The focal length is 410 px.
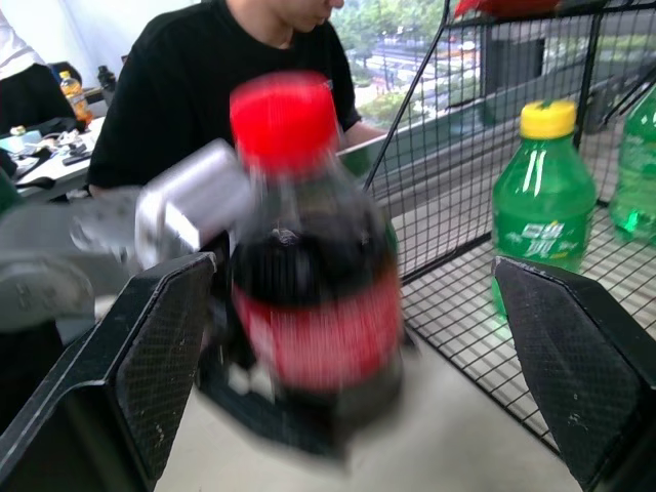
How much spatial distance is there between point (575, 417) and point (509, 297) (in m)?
0.030

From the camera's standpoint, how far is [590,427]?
6.7cm

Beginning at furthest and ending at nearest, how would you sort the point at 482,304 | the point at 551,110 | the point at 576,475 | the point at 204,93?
the point at 204,93, the point at 482,304, the point at 551,110, the point at 576,475

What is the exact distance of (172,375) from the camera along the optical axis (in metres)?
0.075

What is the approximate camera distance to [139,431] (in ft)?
0.210

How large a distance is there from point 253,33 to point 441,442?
2.326 ft

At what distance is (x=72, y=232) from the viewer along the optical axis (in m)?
0.217

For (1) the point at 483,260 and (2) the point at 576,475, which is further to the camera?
(1) the point at 483,260

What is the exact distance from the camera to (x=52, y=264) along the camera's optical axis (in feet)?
0.659

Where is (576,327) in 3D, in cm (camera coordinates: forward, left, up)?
(7.0, -4.4, -1.4)

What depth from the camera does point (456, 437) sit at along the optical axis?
0.774ft

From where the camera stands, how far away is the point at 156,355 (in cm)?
6.9

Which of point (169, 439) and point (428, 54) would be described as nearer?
point (169, 439)

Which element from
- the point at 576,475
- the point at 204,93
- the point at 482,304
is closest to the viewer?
the point at 576,475

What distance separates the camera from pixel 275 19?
2.331 feet

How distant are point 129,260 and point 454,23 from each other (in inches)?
9.16

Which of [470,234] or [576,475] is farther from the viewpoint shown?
[470,234]

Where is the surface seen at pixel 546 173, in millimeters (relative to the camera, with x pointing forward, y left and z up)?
(237, -132, 42)

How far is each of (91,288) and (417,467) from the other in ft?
0.657

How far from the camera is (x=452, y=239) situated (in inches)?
15.77

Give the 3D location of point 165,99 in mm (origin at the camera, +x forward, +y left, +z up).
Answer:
(636, 249, 230)

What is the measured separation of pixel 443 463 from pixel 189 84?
64.1 cm

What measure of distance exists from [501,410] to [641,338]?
20.9 cm
